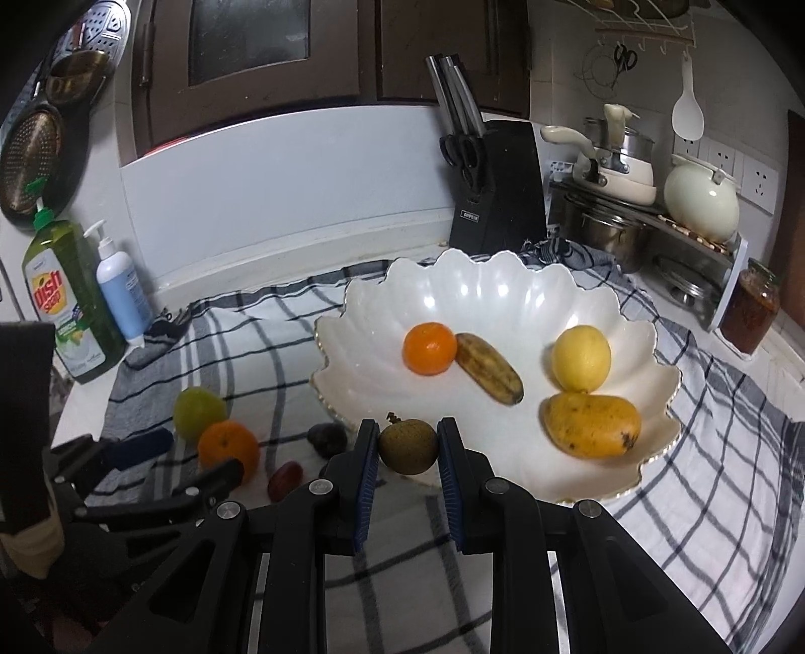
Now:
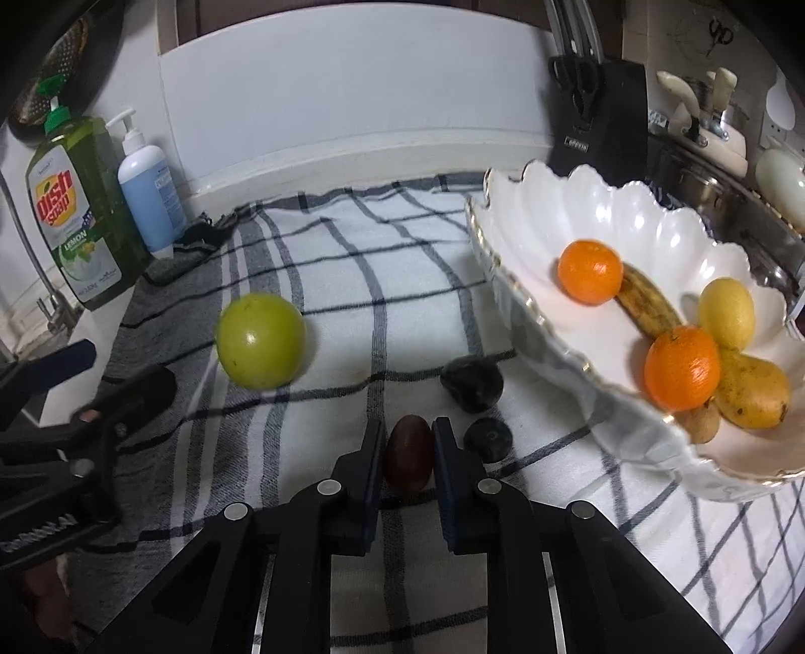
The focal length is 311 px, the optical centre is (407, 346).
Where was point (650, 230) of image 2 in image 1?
[516, 294]
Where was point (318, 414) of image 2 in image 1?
hidden
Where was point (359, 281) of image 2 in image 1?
[271, 370]
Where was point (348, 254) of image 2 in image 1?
[266, 348]
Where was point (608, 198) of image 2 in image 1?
[474, 274]
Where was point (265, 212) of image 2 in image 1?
[211, 309]
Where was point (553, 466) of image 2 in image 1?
[381, 494]
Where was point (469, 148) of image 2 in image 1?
[375, 235]
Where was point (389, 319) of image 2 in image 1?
[286, 399]
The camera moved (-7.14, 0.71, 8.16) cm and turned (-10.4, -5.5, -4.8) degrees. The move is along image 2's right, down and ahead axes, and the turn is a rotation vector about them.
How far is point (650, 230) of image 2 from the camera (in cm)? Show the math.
Same point in image 1: (516, 294)
Lens distortion: too large to triangulate
Estimated depth ≈ 20.8 cm
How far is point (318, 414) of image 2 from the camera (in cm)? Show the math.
Same point in image 1: hidden, so can't triangulate
Estimated depth ≈ 14.5 cm
